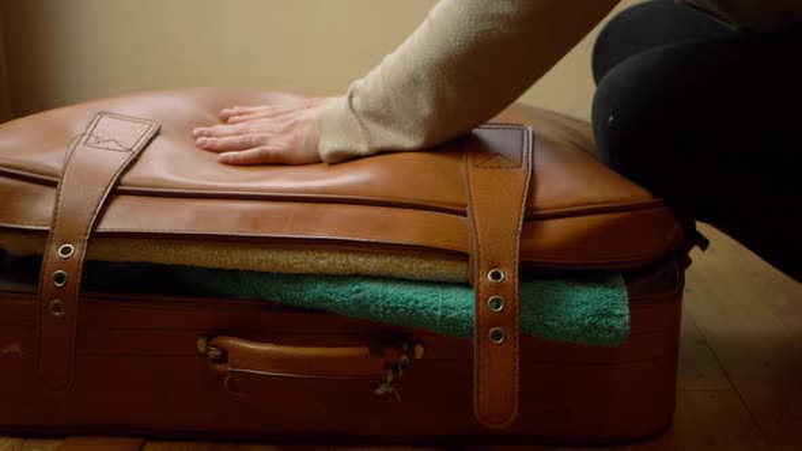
how far away is the leather strap at (498,261) from the camera in this shot
A) 111.6 centimetres
B) 196.8 centimetres
A
Depth reading at the suitcase handle at (309,360)?
A) 114.3 centimetres
B) 53.2 centimetres
C) 245.9 centimetres
D) 24.7 centimetres
A
What's the distance from my viewpoint to the sweater cuff at (340,132)?
A) 123.0 centimetres
B) 43.9 centimetres
C) 205.7 centimetres
D) 73.5 centimetres
A
Camera distance of the surface at (150,307)?
A) 57.2 centimetres
B) 116.3 centimetres
C) 236.4 centimetres
B
How far off is the leather strap at (498,261) from the surface at (601,196)?
A) 6.9 centimetres
B) 12.5 centimetres
B
Please compute the straight-line distance between the sweater cuff at (340,132) and the suitcase handle at (309,360).
A) 50.8 centimetres
B) 34.1 centimetres
C) 22.9 centimetres
C
